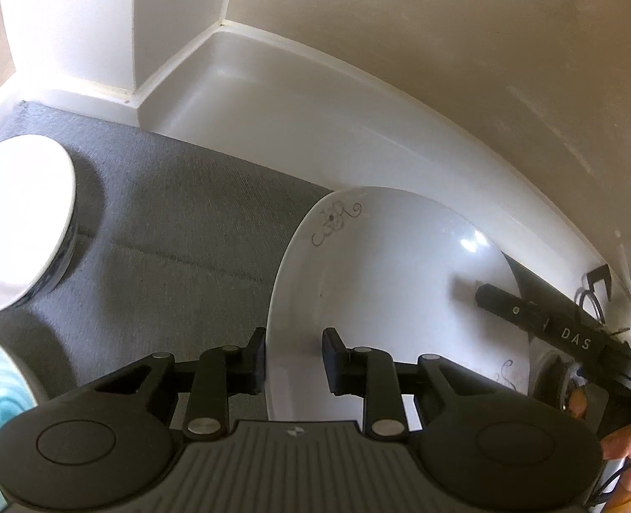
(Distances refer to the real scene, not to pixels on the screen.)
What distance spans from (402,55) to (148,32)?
28.0cm

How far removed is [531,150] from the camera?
0.368m

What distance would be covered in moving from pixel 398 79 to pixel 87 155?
35.5 cm

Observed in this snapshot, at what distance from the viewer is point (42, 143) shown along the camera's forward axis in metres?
0.155

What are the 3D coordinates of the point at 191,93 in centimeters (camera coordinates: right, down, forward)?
(-14.3, -19.3, 31.4)

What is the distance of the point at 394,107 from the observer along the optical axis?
37.3cm

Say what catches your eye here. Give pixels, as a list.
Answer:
- white bowl (16, 222)
- grey mat (180, 230)

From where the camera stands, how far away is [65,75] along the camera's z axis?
21.6cm

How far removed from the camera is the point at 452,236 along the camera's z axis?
8.54 inches

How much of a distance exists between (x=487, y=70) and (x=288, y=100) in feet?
0.851

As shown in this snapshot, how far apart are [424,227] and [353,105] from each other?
0.245 meters

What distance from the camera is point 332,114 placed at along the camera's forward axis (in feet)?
1.271

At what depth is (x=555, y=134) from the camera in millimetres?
326

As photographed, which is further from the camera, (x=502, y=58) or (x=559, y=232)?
(x=559, y=232)

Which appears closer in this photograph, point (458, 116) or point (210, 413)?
point (210, 413)

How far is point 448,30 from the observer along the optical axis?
264 mm

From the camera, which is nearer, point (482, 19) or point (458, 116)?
point (482, 19)

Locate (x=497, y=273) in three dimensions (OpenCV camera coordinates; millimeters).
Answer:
(150, 13, 227)
